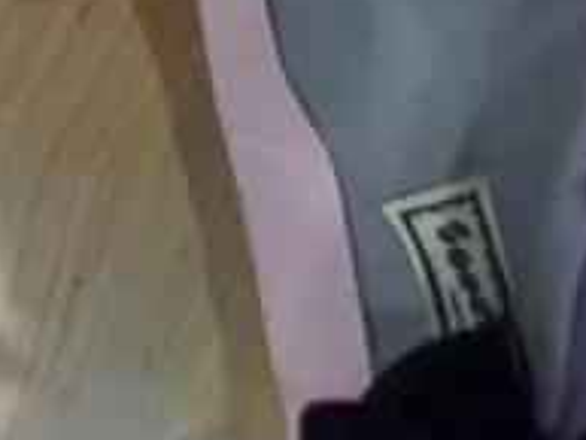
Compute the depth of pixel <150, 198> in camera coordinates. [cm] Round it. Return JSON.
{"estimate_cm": 24}
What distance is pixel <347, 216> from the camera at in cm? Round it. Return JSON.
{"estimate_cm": 20}
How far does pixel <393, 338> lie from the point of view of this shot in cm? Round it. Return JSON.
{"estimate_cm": 20}
